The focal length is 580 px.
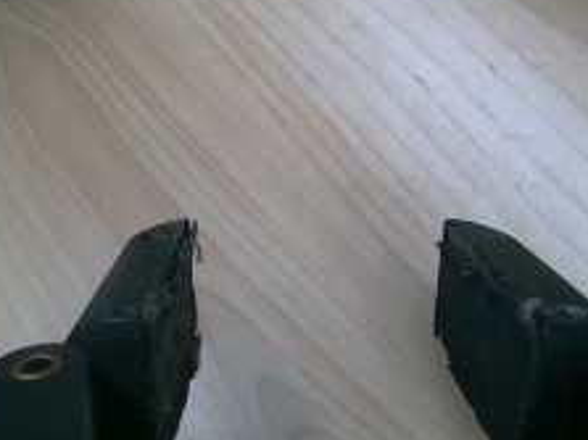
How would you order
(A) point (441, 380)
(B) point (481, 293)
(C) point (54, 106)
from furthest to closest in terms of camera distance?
(C) point (54, 106) > (A) point (441, 380) > (B) point (481, 293)

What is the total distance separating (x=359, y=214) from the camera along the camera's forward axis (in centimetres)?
14.6

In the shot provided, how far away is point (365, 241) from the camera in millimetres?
144

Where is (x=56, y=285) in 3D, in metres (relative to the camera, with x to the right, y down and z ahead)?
(-0.072, 0.020, 0.171)

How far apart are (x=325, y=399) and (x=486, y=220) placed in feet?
0.188

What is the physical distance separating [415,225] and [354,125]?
3.2 cm

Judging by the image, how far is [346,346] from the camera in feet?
0.458

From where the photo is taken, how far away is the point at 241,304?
0.151 meters

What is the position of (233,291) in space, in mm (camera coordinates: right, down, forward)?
(-16, 19, 152)

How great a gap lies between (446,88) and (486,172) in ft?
0.080

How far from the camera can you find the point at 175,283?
0.083 metres

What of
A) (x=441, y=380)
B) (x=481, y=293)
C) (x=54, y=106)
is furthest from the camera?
(x=54, y=106)

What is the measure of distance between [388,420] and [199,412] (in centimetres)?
4.9

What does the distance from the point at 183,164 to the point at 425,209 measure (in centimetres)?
7.0

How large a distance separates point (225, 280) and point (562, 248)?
8.3 centimetres

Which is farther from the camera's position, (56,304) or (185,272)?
(56,304)

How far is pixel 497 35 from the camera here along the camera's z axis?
0.480 feet

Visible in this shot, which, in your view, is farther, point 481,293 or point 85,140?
point 85,140

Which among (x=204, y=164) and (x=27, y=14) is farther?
(x=27, y=14)

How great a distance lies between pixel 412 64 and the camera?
15.1 cm

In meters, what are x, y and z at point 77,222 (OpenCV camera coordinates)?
(-0.067, 0.001, 0.174)

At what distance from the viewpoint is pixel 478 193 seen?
13.9 cm

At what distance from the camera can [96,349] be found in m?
0.070
